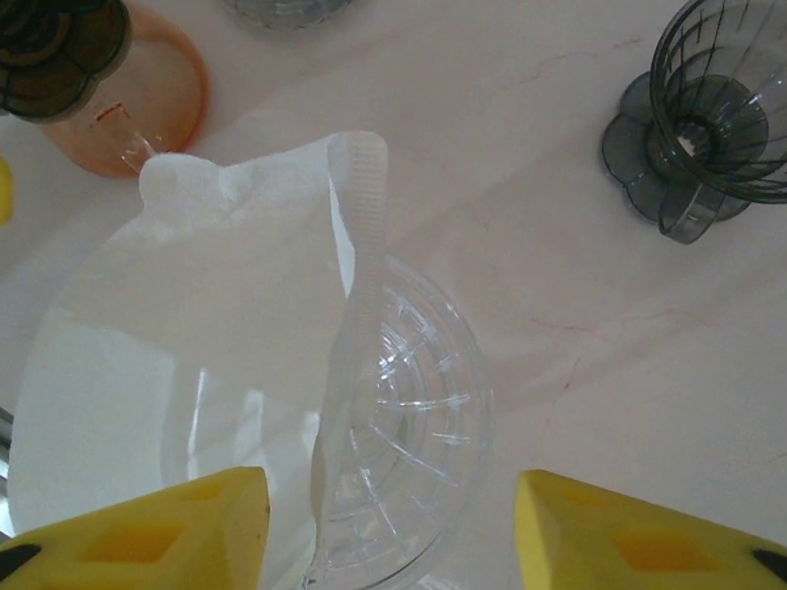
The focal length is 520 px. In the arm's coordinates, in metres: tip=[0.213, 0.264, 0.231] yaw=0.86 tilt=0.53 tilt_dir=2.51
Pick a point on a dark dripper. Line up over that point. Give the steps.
Dark dripper: pixel (708, 113)
Going straight down, the gripper lands at: (405, 390)
Offset right in the image ≈ 0.170 m
Offset up in the image ≈ 0.158 m
Image right, in the arm's axes = (cos(yaw), sin(yaw)) = (cos(0.86), sin(0.86)) = (0.652, 0.758)
Image up, in the arm's axes = (-sin(yaw), cos(yaw)) = (-0.758, 0.652)
Move = offset right × image right + offset up × image up = 0.170 × (0.652, 0.758) + 0.158 × (-0.758, 0.652) = (-0.009, 0.232) m
Goal = tip + move = (0.213, 0.264) + (-0.009, 0.232) = (0.204, 0.496) m
Distance to move = √((-0.009)² + 0.232²) = 0.232 m
Lined up already (within 0.02 m)? 0.232 ≥ 0.02, so no
